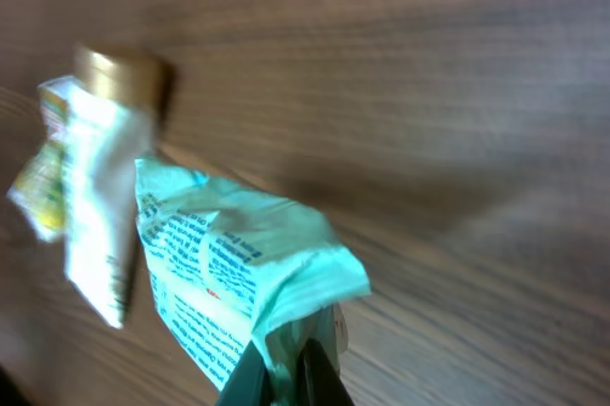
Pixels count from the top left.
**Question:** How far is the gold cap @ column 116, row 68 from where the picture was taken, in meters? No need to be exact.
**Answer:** 0.23 m from the camera.

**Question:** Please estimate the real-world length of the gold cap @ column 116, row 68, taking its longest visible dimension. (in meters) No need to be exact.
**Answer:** 0.05 m, roughly.

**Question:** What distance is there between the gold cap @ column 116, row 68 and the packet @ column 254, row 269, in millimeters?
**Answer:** That's roughly 194 mm.

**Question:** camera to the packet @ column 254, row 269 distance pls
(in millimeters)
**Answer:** It's about 97 mm away.

